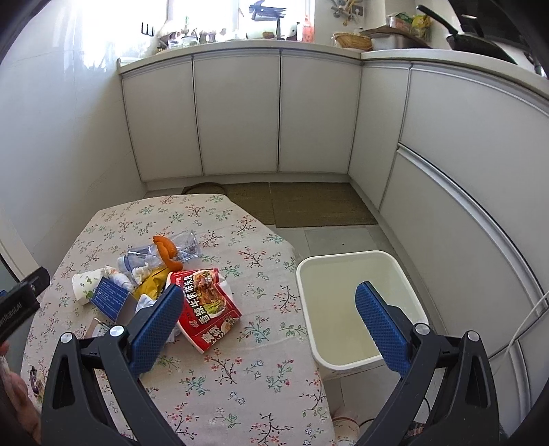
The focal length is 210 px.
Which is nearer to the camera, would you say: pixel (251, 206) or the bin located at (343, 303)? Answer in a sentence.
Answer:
From the camera's viewpoint, the closer of pixel (251, 206) and the bin located at (343, 303) is the bin located at (343, 303).
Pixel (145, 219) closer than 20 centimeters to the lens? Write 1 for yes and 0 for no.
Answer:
0
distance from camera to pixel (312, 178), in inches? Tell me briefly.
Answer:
Measured from the camera, pixel (312, 178) is 45.2 inches away.
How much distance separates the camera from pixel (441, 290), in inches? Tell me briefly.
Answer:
The camera sees pixel (441, 290) at a depth of 17.2 inches.
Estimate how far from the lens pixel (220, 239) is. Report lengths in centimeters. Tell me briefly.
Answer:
Measured from the camera, pixel (220, 239) is 44.3 centimeters away.
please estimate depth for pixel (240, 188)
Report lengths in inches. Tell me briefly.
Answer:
The z-distance from the camera to pixel (240, 188) is 44.0 inches.
